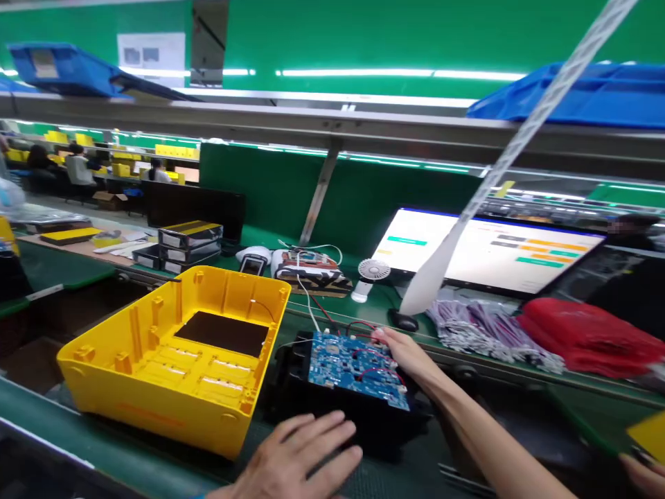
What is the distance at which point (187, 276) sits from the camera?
0.453m

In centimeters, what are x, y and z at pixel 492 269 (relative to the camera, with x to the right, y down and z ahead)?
(50.0, 8.8, 89.8)

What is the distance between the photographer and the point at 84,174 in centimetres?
242.2

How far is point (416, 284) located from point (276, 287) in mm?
275

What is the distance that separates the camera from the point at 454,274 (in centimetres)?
90.8

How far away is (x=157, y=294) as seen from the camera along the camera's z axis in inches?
12.91

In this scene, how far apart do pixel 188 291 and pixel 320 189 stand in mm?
675

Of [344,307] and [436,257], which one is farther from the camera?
[344,307]

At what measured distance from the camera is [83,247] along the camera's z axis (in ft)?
1.968

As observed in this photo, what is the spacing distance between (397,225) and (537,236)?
384 mm

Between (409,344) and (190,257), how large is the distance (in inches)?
24.64

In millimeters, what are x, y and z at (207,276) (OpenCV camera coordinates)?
(-296, 86, 466)

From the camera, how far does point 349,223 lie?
1.139 meters

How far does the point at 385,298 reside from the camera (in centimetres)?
87.3

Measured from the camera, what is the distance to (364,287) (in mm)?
793

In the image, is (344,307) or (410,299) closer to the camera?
(410,299)

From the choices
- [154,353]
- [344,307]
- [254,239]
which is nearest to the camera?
[154,353]

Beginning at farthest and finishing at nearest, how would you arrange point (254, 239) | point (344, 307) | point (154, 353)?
point (254, 239) > point (344, 307) > point (154, 353)

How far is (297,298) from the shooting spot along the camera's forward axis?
69.6 centimetres

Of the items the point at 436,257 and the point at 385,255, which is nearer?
the point at 436,257

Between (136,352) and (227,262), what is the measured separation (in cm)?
62.6

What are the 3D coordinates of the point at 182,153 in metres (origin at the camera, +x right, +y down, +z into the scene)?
(-2.694, -2.371, 3.407)

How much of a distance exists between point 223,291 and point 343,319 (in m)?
0.369
